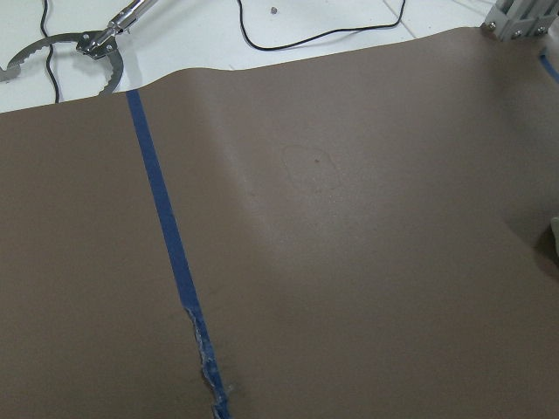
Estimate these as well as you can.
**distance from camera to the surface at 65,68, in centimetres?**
49.9 cm

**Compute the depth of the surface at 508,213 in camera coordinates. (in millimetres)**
310 mm

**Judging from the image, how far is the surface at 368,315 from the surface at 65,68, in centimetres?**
46.9 cm

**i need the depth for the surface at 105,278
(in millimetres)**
256 mm

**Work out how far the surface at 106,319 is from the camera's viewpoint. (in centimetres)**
24.2 cm

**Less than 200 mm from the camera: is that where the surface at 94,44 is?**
Nope

